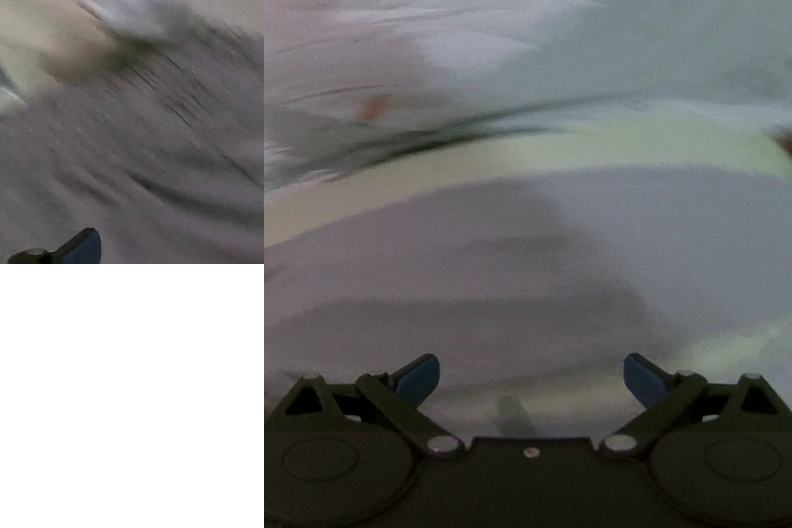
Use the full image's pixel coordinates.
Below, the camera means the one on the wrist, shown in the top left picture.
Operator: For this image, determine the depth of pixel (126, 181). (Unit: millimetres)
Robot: 227 millimetres
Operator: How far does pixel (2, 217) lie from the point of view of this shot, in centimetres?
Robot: 19.8 centimetres
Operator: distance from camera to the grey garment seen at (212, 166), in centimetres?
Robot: 24.5 centimetres
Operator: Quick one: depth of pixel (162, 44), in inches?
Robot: 12.6 inches
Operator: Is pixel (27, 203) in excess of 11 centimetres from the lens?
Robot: yes
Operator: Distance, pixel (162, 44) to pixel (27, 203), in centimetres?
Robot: 19.1 centimetres
